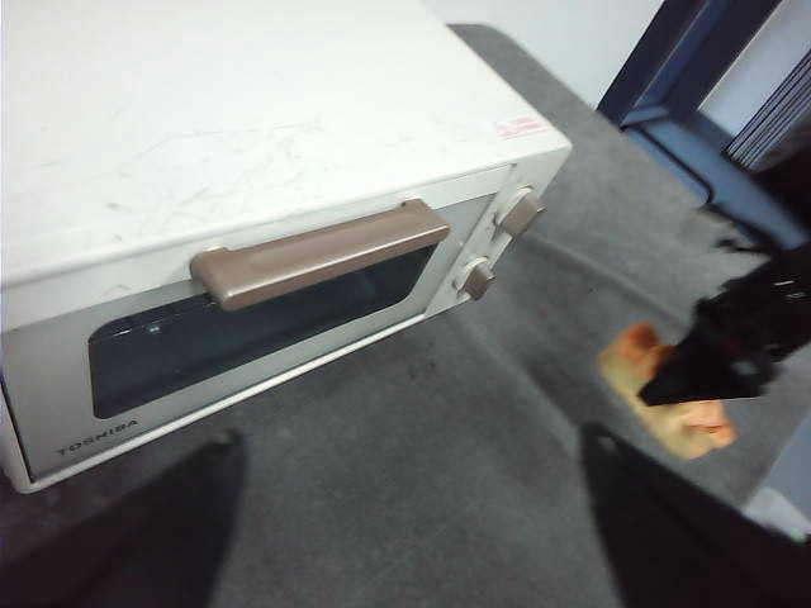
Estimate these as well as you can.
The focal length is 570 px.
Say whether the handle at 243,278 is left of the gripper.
yep

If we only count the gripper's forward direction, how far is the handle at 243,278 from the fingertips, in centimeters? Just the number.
12.6

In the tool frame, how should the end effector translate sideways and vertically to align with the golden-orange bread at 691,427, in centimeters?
20.8 to the right; 16.9 down

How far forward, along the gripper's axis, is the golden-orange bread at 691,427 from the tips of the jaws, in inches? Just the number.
10.7

